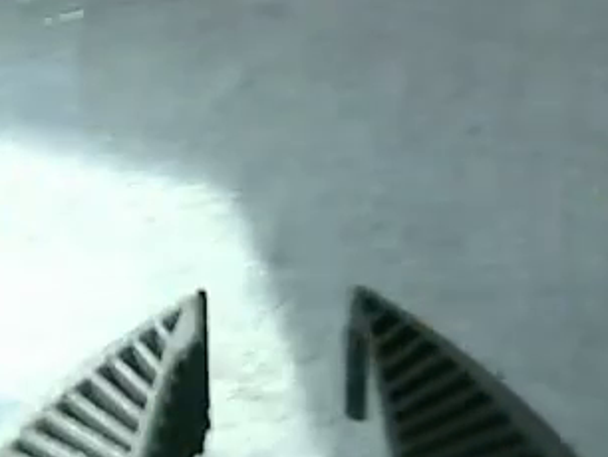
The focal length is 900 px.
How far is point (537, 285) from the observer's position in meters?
0.288

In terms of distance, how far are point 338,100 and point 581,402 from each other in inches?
5.98

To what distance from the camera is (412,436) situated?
102 mm

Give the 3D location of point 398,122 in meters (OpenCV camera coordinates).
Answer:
(0.036, -0.041, 0.342)

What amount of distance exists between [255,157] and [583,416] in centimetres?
15.2

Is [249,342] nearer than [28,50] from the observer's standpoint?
Yes

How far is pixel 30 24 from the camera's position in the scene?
42.2cm

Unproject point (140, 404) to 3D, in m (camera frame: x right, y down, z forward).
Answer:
(-0.019, 0.020, 0.105)

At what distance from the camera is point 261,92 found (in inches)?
14.43

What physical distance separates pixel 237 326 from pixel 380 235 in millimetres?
58

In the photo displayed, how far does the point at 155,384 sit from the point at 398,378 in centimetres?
3.0

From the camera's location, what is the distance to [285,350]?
0.293 m

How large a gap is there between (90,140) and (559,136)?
0.185 metres

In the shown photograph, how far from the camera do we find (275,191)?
1.089ft

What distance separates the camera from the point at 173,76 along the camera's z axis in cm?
38.2

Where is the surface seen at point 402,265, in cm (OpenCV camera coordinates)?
(3.3, 1.2, 30.2)

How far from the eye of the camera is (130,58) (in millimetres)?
395

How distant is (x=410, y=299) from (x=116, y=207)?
120 millimetres

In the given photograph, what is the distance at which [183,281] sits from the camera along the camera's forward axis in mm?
315
